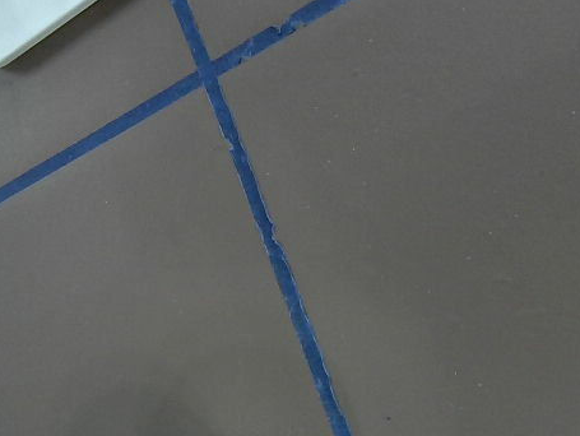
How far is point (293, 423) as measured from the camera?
332mm

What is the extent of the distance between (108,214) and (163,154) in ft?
0.186

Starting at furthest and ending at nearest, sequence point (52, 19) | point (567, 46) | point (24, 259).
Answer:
1. point (24, 259)
2. point (52, 19)
3. point (567, 46)

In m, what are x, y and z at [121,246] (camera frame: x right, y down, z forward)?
(-0.107, 0.018, 0.374)

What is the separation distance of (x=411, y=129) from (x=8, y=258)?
29.3 cm

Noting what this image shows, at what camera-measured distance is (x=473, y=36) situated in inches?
11.19

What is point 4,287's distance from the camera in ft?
1.365

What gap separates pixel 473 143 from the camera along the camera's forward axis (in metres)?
0.287

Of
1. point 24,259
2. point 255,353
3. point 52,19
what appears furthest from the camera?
point 24,259

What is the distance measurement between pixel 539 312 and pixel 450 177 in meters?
0.076

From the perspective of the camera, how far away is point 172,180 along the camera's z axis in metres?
0.356

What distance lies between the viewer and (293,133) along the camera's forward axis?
323 millimetres

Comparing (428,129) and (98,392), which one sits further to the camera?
(98,392)

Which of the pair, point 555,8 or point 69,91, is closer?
point 555,8

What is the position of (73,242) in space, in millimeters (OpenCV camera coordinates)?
(-144, 16, 389)

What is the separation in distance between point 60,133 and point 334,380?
0.238 metres

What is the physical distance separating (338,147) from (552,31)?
0.115m

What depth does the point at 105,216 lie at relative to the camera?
0.377m

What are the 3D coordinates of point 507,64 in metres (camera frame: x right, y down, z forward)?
(0.103, -0.073, 0.279)

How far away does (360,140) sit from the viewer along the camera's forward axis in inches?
12.16

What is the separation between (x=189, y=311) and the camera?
14.01 inches

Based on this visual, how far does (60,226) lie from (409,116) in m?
0.241

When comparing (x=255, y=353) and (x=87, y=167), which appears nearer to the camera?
(x=255, y=353)
